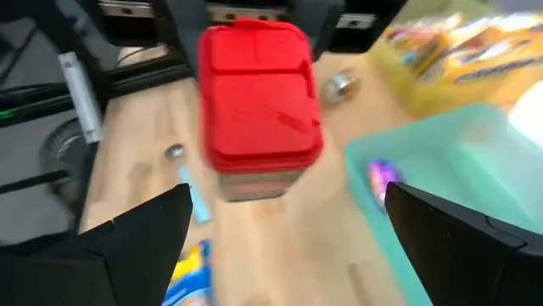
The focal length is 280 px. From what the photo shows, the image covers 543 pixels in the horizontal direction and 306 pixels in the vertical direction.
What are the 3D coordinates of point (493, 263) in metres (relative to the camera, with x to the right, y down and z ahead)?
(0.051, 0.026, 0.063)

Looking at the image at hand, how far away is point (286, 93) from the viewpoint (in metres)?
0.107

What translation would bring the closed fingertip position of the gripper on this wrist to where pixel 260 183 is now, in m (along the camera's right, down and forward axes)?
(-0.015, -0.005, 0.010)

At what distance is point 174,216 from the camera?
0.291 feet

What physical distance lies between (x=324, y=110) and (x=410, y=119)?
12.6 centimetres

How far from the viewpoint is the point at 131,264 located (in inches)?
2.62

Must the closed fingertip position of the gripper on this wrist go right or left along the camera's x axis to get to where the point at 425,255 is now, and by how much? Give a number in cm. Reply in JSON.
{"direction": "right", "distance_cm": 3.8}

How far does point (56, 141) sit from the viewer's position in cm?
98.7

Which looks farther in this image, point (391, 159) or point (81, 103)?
point (81, 103)

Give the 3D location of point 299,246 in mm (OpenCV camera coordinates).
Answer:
(34, 108, 316)

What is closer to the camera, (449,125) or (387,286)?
(387,286)

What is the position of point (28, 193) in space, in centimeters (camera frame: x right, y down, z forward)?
(-126.8, 21.9, 143.8)

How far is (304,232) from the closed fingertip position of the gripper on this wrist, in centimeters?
23.1

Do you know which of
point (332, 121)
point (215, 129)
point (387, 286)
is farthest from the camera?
point (332, 121)

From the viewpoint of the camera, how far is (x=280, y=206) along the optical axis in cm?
35.0

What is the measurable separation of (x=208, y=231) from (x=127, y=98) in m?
0.347

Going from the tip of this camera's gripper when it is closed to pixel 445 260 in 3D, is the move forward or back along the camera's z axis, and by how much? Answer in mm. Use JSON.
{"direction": "back", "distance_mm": 32}

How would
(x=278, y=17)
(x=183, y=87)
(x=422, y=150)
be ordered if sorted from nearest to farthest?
(x=278, y=17)
(x=422, y=150)
(x=183, y=87)

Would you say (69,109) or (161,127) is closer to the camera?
(161,127)

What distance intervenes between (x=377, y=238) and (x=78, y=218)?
0.393 m

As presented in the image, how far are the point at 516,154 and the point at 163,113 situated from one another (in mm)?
505

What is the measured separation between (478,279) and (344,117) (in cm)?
37.4

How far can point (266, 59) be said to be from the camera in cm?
11.1

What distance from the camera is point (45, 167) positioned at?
1.039 metres

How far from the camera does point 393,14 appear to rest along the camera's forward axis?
0.554 feet

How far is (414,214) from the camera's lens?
0.090 m

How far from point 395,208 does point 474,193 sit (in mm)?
299
